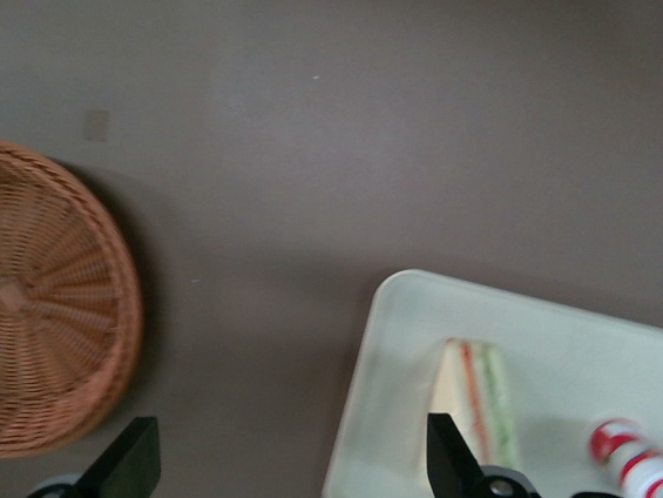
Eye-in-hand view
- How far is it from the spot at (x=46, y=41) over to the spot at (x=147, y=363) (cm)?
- It's about 33 cm.
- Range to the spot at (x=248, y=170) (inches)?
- It's 17 in away.
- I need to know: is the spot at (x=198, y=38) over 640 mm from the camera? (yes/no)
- no
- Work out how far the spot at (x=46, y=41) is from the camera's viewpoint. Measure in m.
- Maybe 0.43 m.
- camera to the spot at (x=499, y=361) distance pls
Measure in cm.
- Looks like 43 cm.
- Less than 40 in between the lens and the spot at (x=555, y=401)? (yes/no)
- yes
